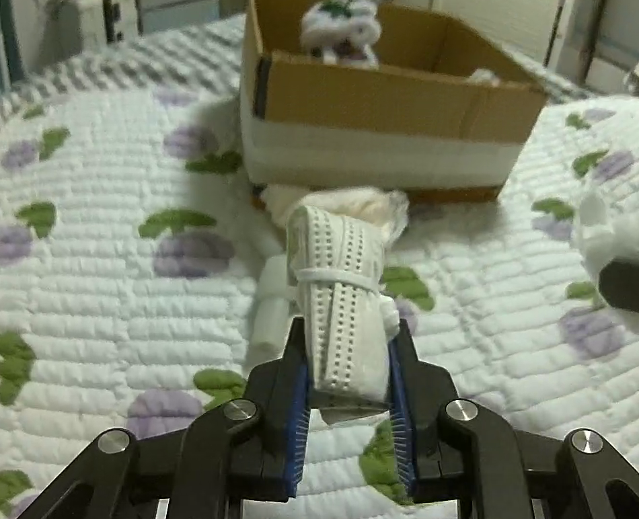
Find the cardboard box. Give the pixel, then the depth in m.
(385, 98), 0.232m
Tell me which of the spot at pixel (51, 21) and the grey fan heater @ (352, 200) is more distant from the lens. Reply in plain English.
I can't see the grey fan heater here.
Find the distance between the spot at pixel (270, 381) and the camera. [m] Reply in plain English.
Looking through the camera, the spot at pixel (270, 381) is about 0.092m away.
